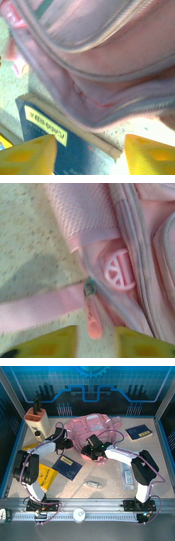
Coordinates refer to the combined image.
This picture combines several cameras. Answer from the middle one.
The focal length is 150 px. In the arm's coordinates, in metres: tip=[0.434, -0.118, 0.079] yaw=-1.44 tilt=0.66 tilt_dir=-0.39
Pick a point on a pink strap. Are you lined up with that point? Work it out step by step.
Pink strap: pixel (18, 309)
Spot straight below the gripper: (72, 317)
Gap right in the image ≈ -0.049 m
Gap up in the image ≈ 0.009 m
Image right, in the arm's axes = (cos(yaw), sin(yaw)) = (cos(-1.44), sin(-1.44)) = (0.130, -0.991)
Image up, in the arm's axes = (-sin(yaw), cos(yaw)) = (0.991, 0.130)
Move = gap right × image right + gap up × image up = -0.049 × (0.130, -0.991) + 0.009 × (0.991, 0.130) = (0.003, 0.050) m
Target = tip + move = (0.434, -0.118) + (0.003, 0.050) = (0.437, -0.068) m
Length of the move = √(0.003² + 0.050²) = 0.050 m
Lined up (within 0.02 m)? 0.050 ≥ 0.02, so no
